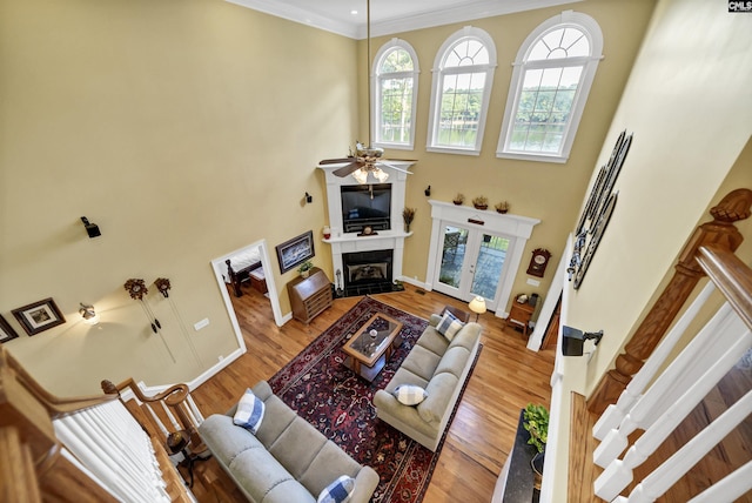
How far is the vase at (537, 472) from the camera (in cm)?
236.3
